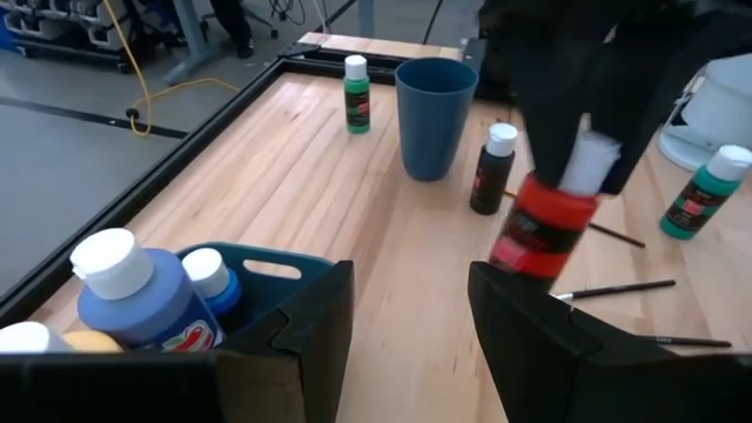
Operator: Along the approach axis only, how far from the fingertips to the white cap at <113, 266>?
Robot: 5.3 cm.
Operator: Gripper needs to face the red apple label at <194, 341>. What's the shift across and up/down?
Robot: Left by 11.4 cm, then down by 8.4 cm.
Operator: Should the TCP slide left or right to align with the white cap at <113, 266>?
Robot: Left.
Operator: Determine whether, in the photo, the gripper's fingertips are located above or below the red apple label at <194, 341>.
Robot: Above.
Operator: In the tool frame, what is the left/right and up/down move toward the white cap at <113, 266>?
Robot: Left by 12.8 cm, then down by 2.3 cm.
